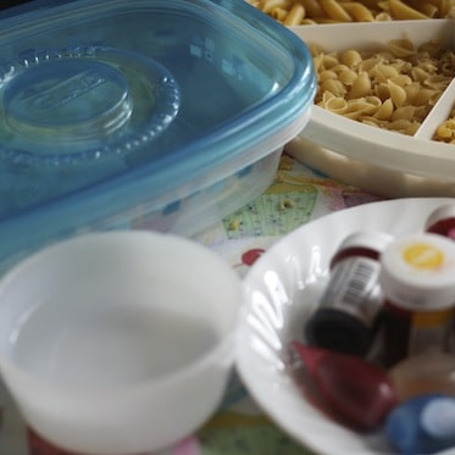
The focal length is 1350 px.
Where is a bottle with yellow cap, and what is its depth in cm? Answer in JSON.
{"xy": [420, 293], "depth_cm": 51.4}
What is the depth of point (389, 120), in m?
0.713
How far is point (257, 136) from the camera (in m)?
0.611
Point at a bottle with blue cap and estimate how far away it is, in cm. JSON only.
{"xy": [432, 423], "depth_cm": 51.0}
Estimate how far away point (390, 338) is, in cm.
54.2
